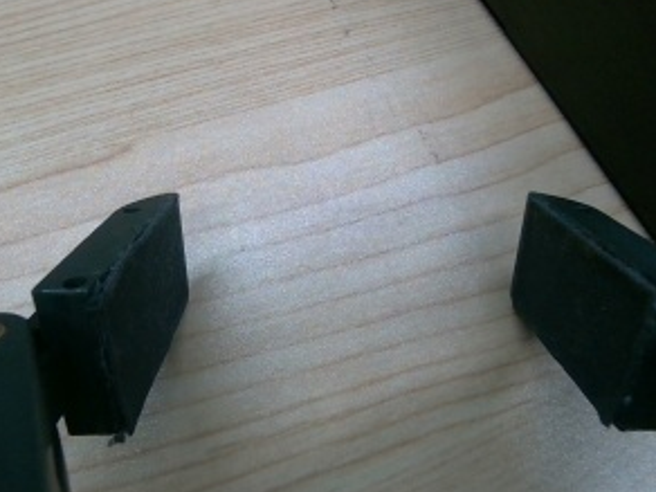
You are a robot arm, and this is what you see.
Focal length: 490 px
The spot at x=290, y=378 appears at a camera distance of 0.096 m.
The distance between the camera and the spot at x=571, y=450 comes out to 0.092 m.
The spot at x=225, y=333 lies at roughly 0.099 m from the camera.
